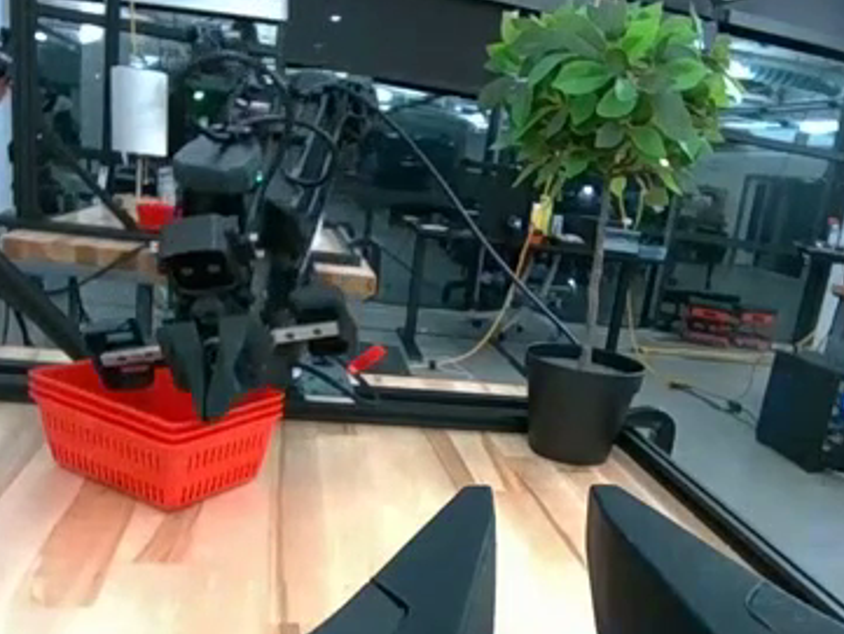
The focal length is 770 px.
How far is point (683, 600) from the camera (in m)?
0.07
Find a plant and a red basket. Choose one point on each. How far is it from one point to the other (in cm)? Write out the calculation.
Plant: pixel (609, 90), depth ≈ 59.8 cm
Red basket: pixel (171, 462), depth ≈ 52.0 cm
Gap in the image plane ≈ 42.0 cm
Depth gap = 59.8 - 52.0 = 7.8 cm
Total distance = √(gap in the image plane² + depth gap²) = √(42.0² + 7.8²) = 42.7 cm
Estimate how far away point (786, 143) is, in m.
5.19
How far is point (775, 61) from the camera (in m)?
5.11
